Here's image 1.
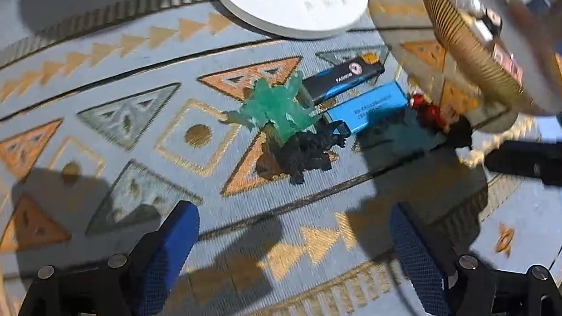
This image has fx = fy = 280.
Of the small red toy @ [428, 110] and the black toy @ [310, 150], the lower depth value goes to the black toy.
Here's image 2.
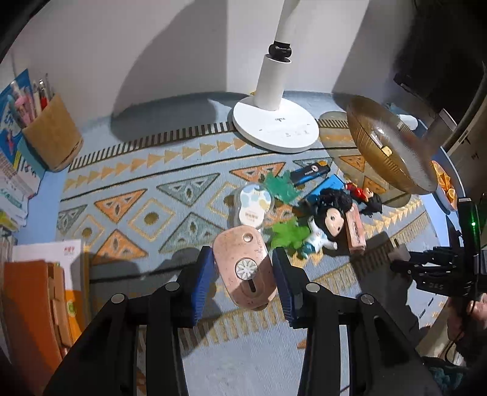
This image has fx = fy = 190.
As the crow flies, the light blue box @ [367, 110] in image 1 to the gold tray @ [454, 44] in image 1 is 0.12 meters.
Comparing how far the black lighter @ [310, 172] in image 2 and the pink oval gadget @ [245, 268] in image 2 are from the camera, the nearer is the pink oval gadget.
